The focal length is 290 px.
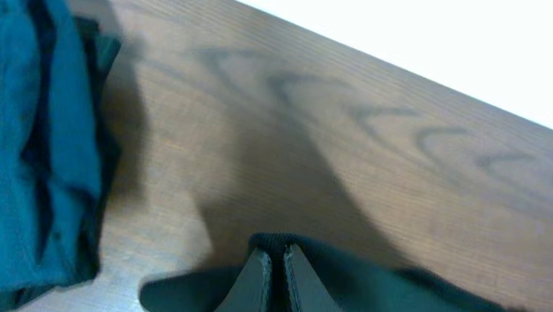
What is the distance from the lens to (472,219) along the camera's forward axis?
1.200ft

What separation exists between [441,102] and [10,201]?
47.2cm

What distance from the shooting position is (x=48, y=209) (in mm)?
177

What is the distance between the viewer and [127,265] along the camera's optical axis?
261 mm

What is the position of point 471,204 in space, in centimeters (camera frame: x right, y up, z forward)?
(25.7, -6.4, 37.2)

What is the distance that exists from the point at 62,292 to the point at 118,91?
19.5cm

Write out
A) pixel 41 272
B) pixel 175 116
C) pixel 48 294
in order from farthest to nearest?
pixel 175 116, pixel 48 294, pixel 41 272

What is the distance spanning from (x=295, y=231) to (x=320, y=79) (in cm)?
19.2

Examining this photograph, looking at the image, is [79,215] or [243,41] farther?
[243,41]

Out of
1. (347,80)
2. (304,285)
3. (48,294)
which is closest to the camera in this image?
(304,285)

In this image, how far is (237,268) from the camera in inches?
11.05

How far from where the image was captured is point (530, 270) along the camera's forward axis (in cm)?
36.5

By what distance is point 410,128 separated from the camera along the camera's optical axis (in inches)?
15.03

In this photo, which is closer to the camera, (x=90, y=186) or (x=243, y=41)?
(x=90, y=186)

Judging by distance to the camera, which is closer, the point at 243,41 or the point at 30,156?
the point at 30,156

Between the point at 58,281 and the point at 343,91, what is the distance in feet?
1.10

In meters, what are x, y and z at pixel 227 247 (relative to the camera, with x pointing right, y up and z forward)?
(-0.048, -0.091, 0.286)

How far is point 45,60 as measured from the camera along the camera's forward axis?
20.9 cm

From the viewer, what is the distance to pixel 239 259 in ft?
0.94

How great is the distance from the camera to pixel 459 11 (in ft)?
1.01

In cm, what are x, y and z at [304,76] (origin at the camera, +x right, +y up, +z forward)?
(3.6, 10.1, 36.4)

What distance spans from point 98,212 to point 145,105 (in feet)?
0.38

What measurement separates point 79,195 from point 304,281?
18.6 centimetres
